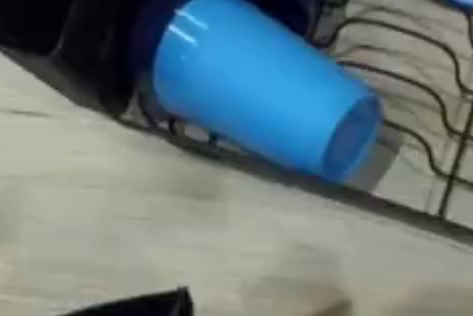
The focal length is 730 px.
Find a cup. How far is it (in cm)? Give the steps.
Position in the image: (245, 80)
Opposite edges: (140, 22), (375, 139)
Size in the image = sqrt((375 - 140)^2 + (139 - 22)^2) = 263 px
Real size: about 13.4 cm
Depth = focal length * real size / size in the image = 730 * 13.4 / 263 = 37.2 cm
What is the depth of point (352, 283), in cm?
44.6
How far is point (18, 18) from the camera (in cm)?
37.5
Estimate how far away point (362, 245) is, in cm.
44.9
